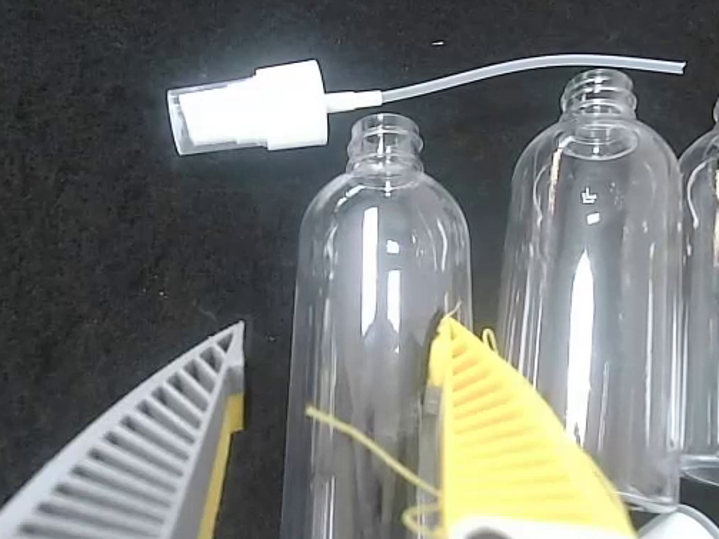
The distance between the lens and point column 190, row 256 is seventeen centimetres.
Checking point column 692, row 130 against point column 689, row 416, the one with less depth is point column 689, row 416.
The uncapped bottle @ column 370, row 349 and point column 288, row 270 sit about four centimetres from each other.
The segment joining point column 333, row 332 and point column 491, row 320 has a length of five centimetres.
Between point column 692, row 130 and point column 190, row 256, the distance is sixteen centimetres.
Of point column 282, row 516 and point column 288, row 270, the camera is closer to point column 282, row 516.
Comparing how far point column 491, row 320 and point column 333, row 332 are from the camera, the farther is point column 491, row 320.
